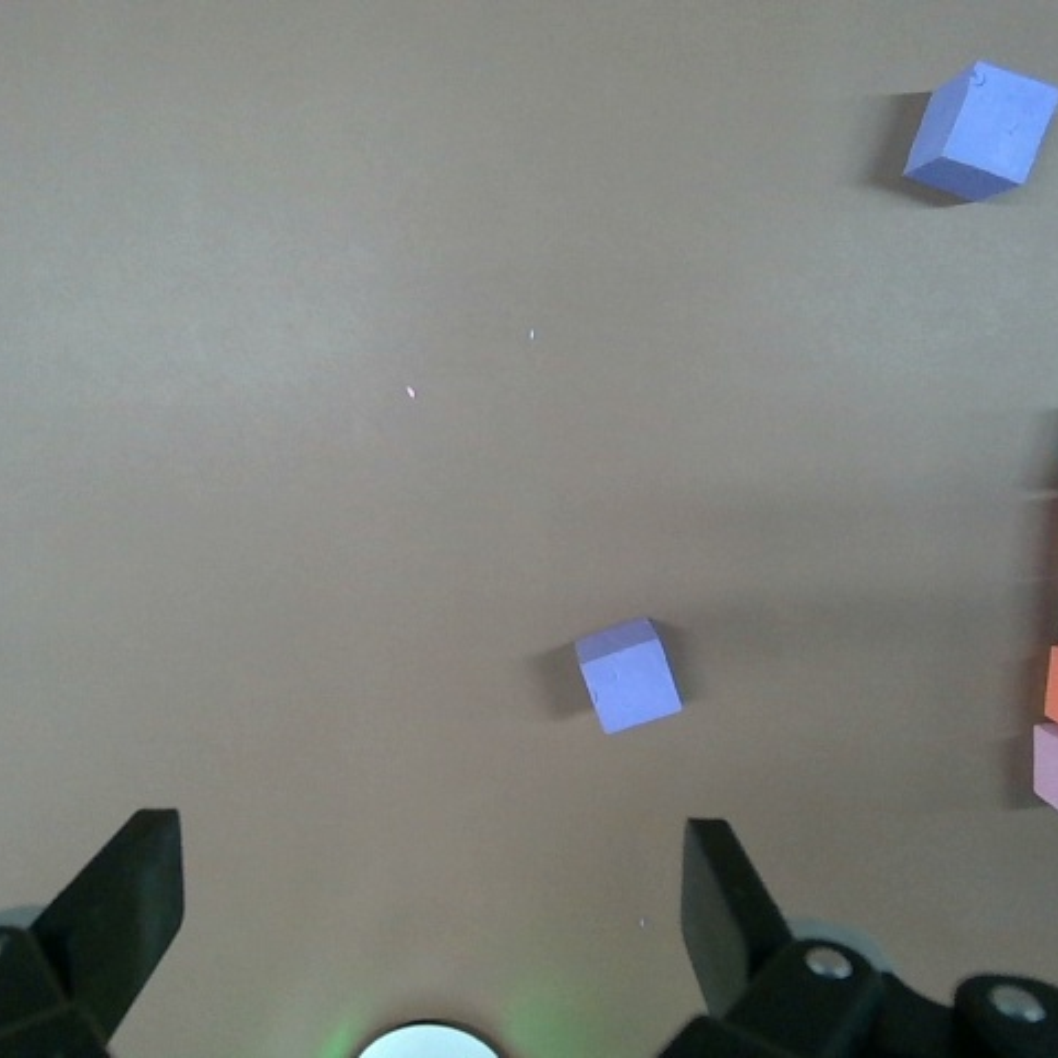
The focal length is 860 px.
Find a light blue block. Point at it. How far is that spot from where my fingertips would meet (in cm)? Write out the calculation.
Where the fingertips would meet: pixel (433, 861), depth ~ 16.4 cm
Light blue block: pixel (981, 131), depth ~ 55.3 cm
Ahead = object depth - fingertip depth = 55.3 - 16.4 = 38.9 cm
Right of the fingertips ~ 33.3 cm
Down from the fingertips ~ -32.8 cm
Total distance = sqrt(ahead**2 + right**2 + down**2) = sqrt(38.9**2 + 33.3**2 + (-32.8)**2) = 60.8 cm
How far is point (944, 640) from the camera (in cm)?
67.8
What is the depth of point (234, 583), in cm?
67.3
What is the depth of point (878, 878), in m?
0.711
